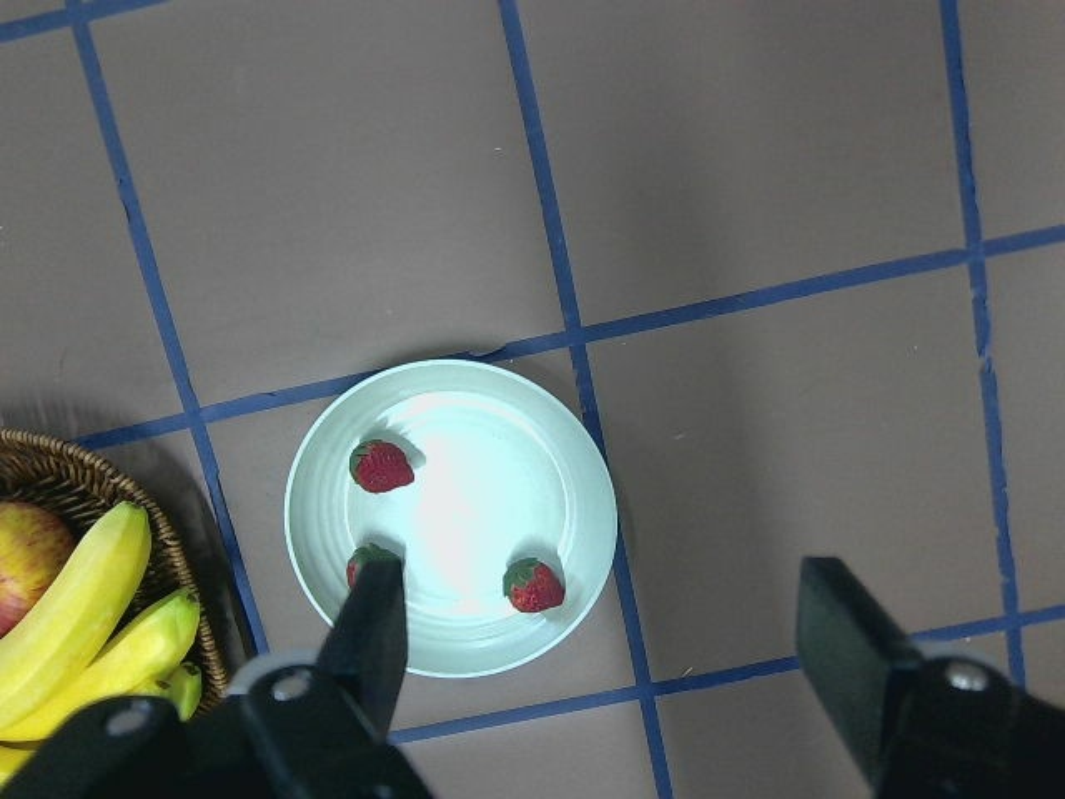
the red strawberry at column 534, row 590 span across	3.0 centimeters.
